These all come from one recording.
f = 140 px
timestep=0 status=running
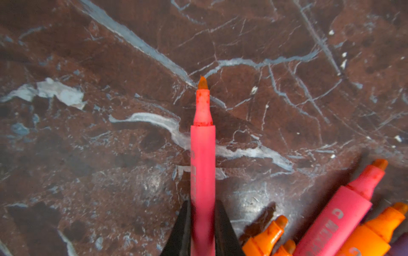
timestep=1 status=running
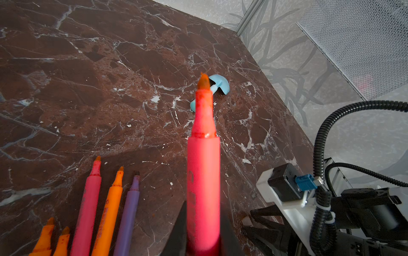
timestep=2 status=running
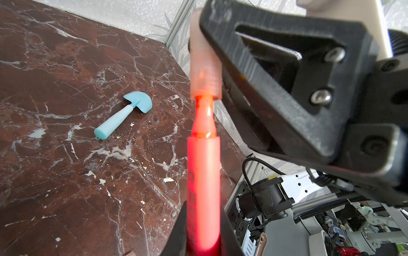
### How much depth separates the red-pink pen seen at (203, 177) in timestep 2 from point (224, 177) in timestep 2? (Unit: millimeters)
approx. 425 mm

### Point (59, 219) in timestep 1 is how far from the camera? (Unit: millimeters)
approx. 154 mm

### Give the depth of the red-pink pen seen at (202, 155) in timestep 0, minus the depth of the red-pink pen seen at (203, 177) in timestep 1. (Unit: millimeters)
21 mm

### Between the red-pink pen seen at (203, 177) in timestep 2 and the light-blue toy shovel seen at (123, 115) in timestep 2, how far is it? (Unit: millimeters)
approx. 334 mm

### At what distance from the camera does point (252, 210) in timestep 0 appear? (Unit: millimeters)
approx. 100 mm

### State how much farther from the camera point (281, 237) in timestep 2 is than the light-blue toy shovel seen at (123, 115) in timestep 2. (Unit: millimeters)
approx. 162 mm

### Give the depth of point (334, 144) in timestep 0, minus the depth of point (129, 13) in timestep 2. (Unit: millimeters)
-484 mm

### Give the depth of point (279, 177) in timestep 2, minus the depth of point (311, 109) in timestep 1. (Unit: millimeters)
-259 mm

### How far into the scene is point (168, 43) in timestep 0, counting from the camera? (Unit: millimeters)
approx. 91 mm

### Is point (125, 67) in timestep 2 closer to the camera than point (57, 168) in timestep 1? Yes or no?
no

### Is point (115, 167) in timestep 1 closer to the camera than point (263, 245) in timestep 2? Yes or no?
yes

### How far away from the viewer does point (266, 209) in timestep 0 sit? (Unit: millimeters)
approx. 100 mm

